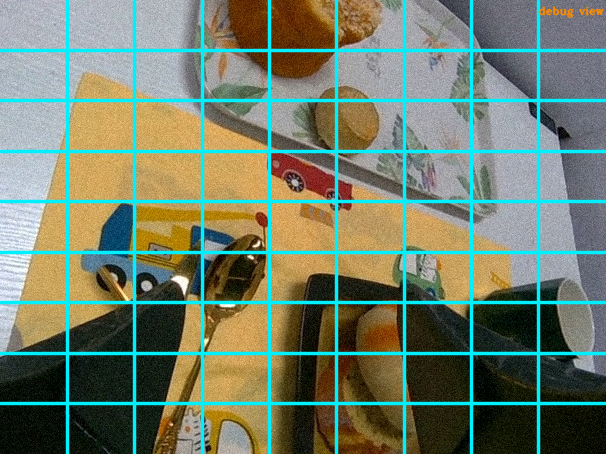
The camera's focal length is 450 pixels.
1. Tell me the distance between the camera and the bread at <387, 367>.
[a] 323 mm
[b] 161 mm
a
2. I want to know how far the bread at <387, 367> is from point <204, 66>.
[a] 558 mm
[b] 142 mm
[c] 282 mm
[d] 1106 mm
c
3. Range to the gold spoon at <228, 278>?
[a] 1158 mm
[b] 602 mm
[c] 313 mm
c
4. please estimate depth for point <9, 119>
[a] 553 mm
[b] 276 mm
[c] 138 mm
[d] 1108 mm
b
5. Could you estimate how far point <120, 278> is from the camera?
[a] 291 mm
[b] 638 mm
a
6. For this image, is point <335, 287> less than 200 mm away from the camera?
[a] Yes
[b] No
b
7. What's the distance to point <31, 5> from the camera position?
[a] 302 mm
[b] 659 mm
a
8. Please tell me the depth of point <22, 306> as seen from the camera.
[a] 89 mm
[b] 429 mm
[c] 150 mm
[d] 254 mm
d
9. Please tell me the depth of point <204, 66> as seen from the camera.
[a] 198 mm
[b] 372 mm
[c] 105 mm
b
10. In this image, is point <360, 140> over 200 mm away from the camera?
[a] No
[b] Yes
b
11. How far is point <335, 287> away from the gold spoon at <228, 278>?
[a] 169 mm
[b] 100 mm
b
